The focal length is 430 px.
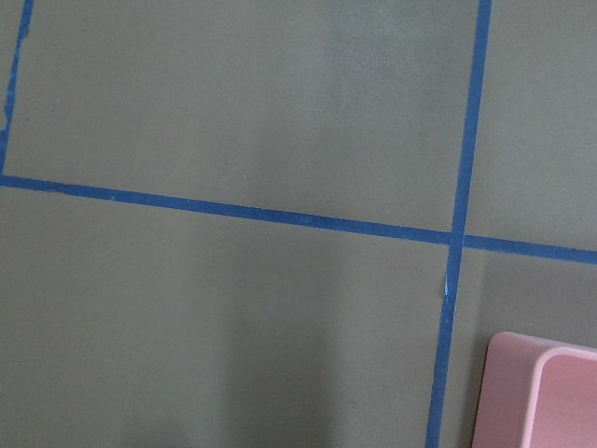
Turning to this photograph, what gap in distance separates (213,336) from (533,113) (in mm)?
313

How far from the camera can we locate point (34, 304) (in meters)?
0.373

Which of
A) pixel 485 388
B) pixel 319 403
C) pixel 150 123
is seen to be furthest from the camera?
pixel 150 123

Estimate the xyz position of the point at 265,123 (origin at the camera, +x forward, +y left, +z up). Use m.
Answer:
(0.362, 0.029, 0.083)

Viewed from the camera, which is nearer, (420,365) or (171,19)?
(420,365)

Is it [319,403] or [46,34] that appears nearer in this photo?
[319,403]

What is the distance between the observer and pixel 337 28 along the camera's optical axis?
0.360 meters

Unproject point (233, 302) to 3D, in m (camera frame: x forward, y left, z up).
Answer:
(0.355, 0.054, -0.066)

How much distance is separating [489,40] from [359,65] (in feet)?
0.344

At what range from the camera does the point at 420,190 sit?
1.132 ft

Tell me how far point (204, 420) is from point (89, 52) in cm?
33.2

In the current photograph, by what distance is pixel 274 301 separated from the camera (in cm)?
35.2

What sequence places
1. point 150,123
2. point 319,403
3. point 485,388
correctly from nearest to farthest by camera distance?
point 485,388 → point 319,403 → point 150,123

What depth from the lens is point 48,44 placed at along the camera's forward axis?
0.386m

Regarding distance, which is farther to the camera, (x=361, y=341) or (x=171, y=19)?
(x=171, y=19)

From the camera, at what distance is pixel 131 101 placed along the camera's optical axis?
0.375 meters

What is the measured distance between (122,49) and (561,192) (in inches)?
15.11

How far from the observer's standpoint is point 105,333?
36.5 cm

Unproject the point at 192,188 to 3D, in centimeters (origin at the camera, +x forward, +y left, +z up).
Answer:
(36.5, 9.1, 2.9)

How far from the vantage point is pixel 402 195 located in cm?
34.6

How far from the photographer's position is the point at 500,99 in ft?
1.125

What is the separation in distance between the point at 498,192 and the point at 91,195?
13.31 inches

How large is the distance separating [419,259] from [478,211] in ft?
0.197
